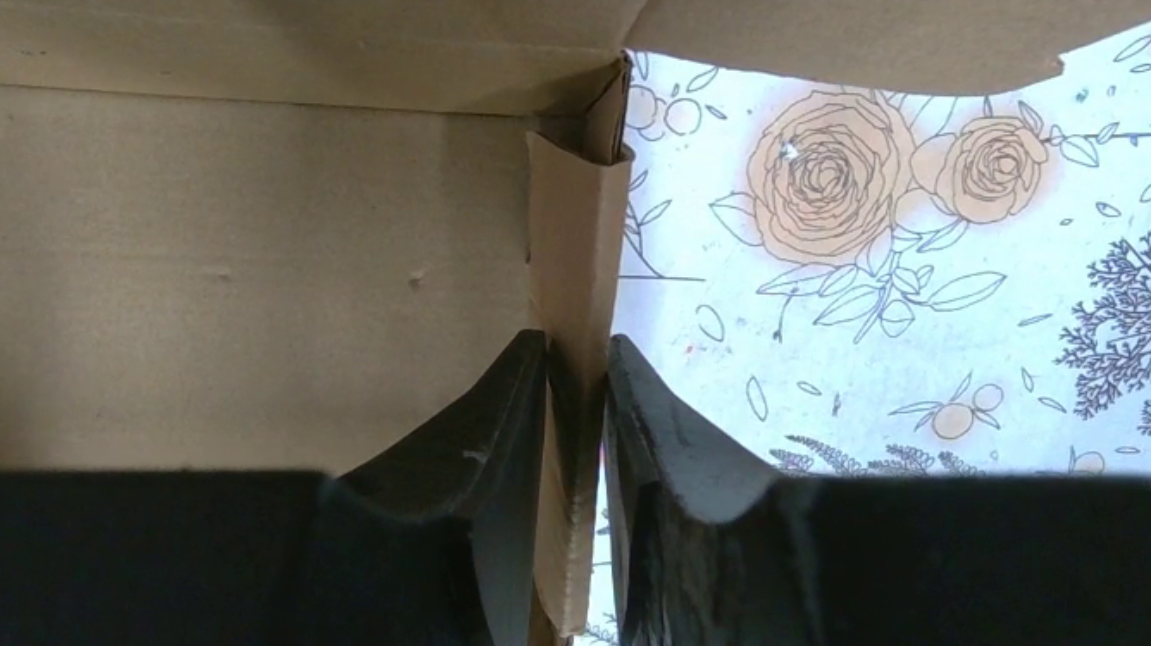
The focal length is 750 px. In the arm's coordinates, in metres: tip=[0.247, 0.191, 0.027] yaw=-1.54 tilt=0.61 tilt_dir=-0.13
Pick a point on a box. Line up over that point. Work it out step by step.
Box: at (212, 52)
Spot straight below the gripper: (573, 351)
Offset right in the picture: about -0.066 m
Offset up in the picture: about 0.058 m
Picture right, in the arm's axes = (cos(yaw), sin(yaw)) = (cos(-1.54), sin(-1.54)) = (0.031, -1.000)
Picture up, in the arm's axes = (-sin(yaw), cos(yaw)) = (1.000, 0.031)
Move = offset right * picture right + offset up * picture up = -0.066 * (0.031, -1.000) + 0.058 * (1.000, 0.031) = (0.056, 0.068) m
Target = tip + move = (0.247, 0.191) + (0.056, 0.068) = (0.303, 0.259) m
Distance to move = sqrt(0.056^2 + 0.068^2) = 0.088 m
Lined up already (within 0.02 m)? 0.088 >= 0.02, so no
